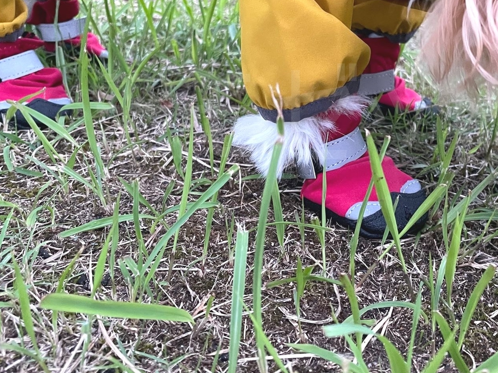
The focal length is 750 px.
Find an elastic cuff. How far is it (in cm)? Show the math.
Location: (312, 105)
Endpoints: (265, 120), (359, 89)
Apparent size = √((359 − 265)² + (120 − 89)²) = 99 px
True size ≈ 4.6 cm
Depth = focal length × true size ÷ apparent size = 750 × 4.6 ÷ 99 = 34.8 cm
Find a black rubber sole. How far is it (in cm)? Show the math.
Location: (377, 218)
Endpoints: (307, 208), (429, 213)
Apparent size = √((429 − 307)² + (213 − 208)²) = 122 px
True size ≈ 6.1 cm
Depth = focal length × true size ÷ apparent size = 750 × 6.1 ÷ 122 = 37.5 cm
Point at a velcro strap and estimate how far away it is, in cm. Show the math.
Location: (338, 153)
Endpoints: (300, 177), (362, 138)
Apparent size = √((362 − 300)² + (177 − 138)²) = 73 px
True size ≈ 3.9 cm
Depth = focal length × true size ÷ apparent size = 750 × 3.9 ÷ 73 = 40.1 cm
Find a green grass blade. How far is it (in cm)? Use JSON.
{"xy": [236, 308], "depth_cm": 27.1}
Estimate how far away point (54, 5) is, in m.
0.50
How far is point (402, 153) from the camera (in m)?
0.44
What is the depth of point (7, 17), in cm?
42.3
